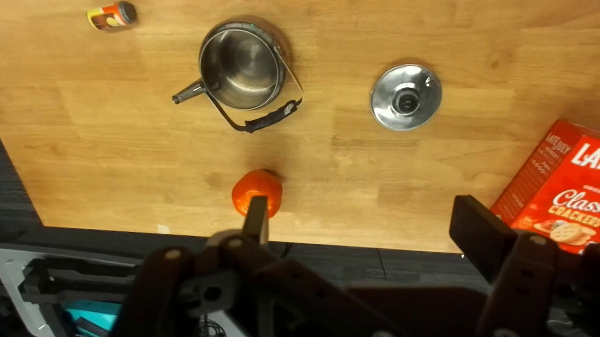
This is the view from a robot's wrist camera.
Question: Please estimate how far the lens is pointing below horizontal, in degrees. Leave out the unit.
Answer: 58

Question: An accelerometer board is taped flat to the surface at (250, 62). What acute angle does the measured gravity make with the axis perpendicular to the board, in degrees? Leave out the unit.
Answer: 8

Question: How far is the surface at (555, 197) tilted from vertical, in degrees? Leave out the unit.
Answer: 85

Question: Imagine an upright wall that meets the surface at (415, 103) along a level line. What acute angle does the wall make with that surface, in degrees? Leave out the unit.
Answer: 85

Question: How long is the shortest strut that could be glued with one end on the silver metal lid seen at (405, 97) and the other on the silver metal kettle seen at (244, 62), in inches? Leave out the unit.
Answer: 3.9

